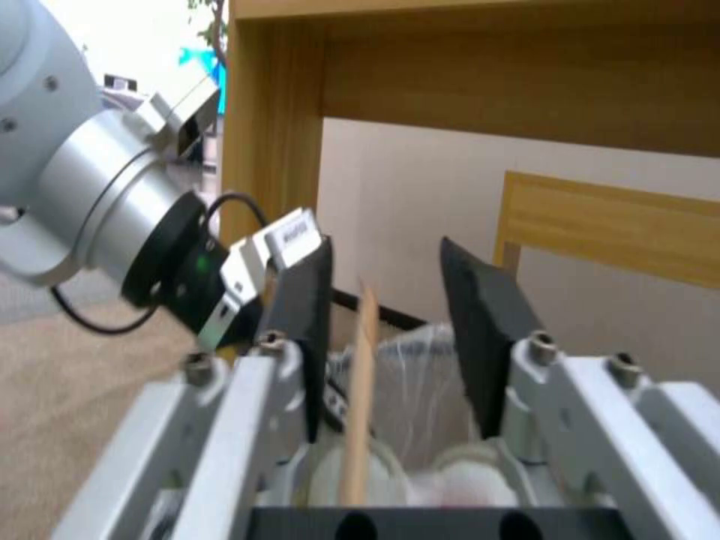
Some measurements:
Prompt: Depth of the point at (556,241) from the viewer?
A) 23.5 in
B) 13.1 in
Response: A

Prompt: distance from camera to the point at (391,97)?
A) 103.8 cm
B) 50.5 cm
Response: A

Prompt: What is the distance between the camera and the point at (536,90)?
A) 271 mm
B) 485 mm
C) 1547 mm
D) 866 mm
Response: D

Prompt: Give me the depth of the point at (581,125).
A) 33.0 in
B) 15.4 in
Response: A

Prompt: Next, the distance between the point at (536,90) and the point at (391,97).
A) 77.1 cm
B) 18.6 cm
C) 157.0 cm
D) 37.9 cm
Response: D

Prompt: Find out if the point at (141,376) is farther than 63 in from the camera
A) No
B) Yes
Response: A

